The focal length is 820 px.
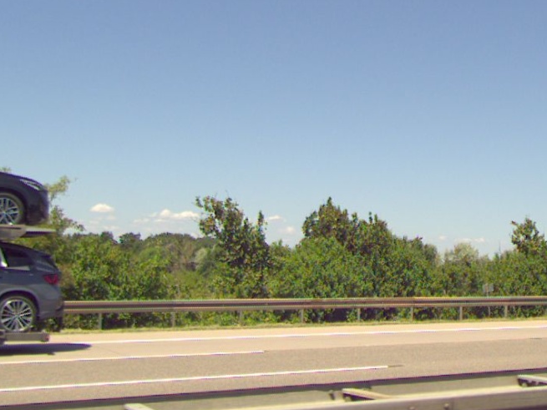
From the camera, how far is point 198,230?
90.3ft

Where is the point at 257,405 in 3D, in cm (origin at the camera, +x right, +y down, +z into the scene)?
(-8, 106, 452)

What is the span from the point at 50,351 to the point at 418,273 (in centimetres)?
1665

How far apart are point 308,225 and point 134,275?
13720 millimetres

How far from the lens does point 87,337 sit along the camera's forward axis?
17243 millimetres

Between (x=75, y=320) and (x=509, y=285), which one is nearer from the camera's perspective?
(x=75, y=320)

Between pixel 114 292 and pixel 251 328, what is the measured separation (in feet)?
16.0

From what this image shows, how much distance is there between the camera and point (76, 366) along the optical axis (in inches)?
452

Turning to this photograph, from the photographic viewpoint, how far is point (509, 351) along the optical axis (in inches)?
537

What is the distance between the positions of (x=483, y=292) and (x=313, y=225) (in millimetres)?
6329

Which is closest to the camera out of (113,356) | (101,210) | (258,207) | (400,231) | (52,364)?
(52,364)

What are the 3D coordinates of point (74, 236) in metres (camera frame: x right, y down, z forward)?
(-3.65, 0.59, 15.62)

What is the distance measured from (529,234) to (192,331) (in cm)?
1837

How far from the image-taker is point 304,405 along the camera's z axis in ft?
12.6

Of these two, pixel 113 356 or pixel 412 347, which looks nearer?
pixel 113 356

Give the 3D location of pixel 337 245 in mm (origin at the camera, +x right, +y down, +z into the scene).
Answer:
(2200, 1316, 27401)

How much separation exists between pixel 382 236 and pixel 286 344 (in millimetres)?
13669

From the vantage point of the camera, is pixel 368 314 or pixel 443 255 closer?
pixel 368 314

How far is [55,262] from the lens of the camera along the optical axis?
15.5 m

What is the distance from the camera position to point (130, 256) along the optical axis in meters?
16.2

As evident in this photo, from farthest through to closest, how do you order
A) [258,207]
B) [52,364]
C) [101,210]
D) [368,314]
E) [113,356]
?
[258,207] > [368,314] > [101,210] > [113,356] > [52,364]

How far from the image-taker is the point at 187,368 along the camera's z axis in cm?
1139

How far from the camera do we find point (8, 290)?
15.1m
